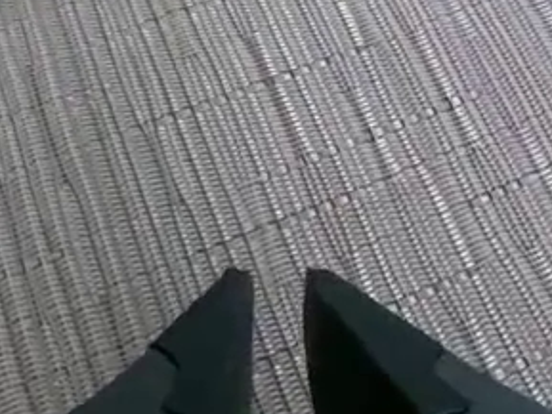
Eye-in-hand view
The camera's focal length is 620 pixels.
- Give me the range from the camera to point (518, 338). In meters, please.
- around 0.126 m
- Tell me if point (524, 266) is nearer to the camera than 0.064 m.
- no
- Checking: how far is point (67, 317) from my camera right now (meters)?
- around 0.119 m
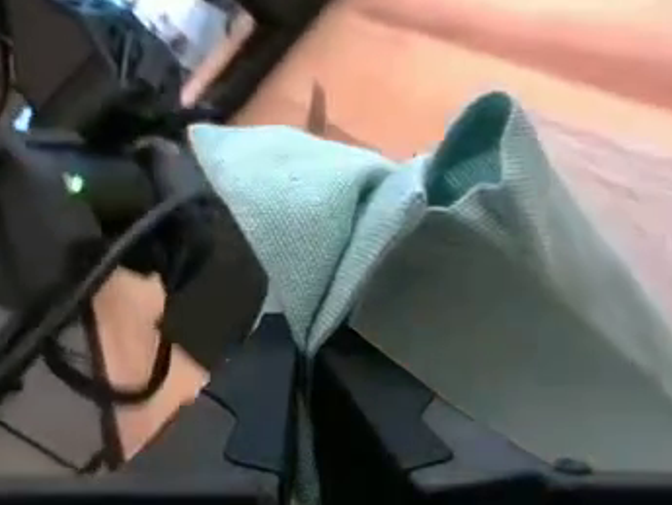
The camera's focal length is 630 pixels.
- Give me the range from the camera to point (373, 355). In meters, please.
- around 0.088 m
- Tell me if point (121, 431) is nearer to the camera than 0.3 m.
- no
- Checking: how far is point (289, 47) from my camera right now (meters)?
- around 0.683 m
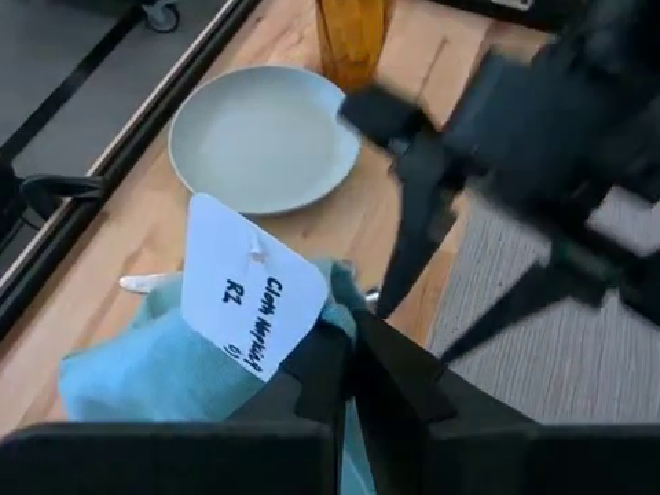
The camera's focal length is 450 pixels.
- Give me the range from the camera to point (274, 50). In meters, please.
- around 0.544 m
- Tell me if point (343, 47) is nearer to the camera than 0.37 m.
- no
- Checking: how far is point (345, 63) from my camera right now (meters)?
- around 0.485 m
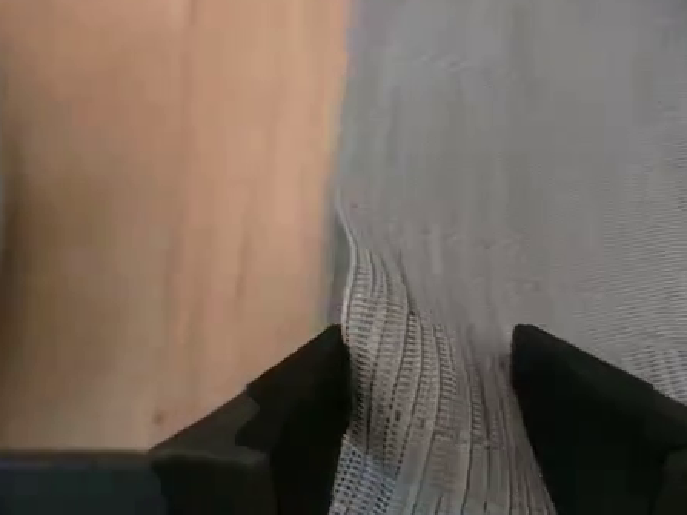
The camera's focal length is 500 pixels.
- Give me the range from the camera to point (431, 415). In meters, please.
- around 0.110 m
- Tell me if point (640, 262) is nearer to the camera than 0.06 m.
- no
- Checking: how far is point (358, 362) from my camera right now (meters)?
- around 0.110 m
